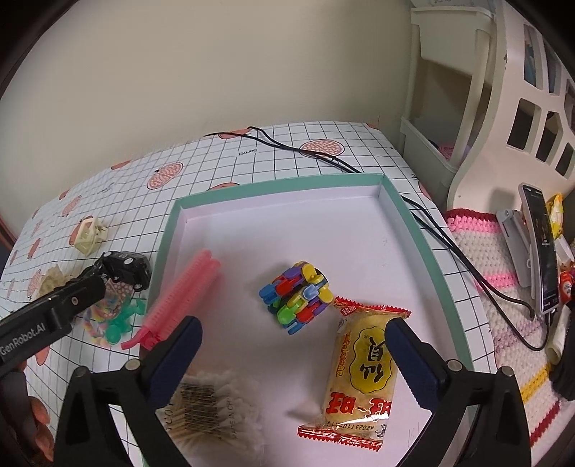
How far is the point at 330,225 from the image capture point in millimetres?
208

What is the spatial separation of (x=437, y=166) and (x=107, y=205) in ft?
1.856

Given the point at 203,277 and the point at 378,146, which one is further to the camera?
the point at 378,146

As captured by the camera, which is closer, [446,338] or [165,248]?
[446,338]

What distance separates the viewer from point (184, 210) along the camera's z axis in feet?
0.709

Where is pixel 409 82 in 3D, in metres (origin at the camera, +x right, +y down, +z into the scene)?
(0.237, -0.345, 0.296)

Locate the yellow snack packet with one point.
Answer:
(361, 374)

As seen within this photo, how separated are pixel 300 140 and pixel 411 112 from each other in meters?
0.272

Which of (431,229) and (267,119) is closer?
(431,229)

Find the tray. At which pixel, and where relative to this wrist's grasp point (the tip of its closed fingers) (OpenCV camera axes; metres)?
[409, 230], offset (0.105, -0.057, 0.048)

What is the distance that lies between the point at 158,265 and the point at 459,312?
266mm

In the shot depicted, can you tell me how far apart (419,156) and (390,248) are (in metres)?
0.289

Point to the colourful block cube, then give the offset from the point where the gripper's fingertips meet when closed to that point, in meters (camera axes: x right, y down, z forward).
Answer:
(295, 296), offset (0.001, -0.010, 0.003)

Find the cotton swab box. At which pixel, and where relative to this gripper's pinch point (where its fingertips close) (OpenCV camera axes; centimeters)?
(212, 405), offset (-4.6, 5.1, -3.1)

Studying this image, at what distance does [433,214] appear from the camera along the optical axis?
0.213 m

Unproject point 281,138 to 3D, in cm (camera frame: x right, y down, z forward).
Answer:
(-1.7, -18.8, 32.8)

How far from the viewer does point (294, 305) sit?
13.0 centimetres

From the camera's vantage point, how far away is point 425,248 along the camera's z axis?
158 millimetres

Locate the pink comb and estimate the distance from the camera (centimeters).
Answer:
(180, 290), 14.3 centimeters

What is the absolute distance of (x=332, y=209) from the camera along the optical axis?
219mm

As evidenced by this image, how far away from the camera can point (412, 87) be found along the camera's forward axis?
30.0 centimetres

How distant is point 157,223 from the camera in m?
0.235
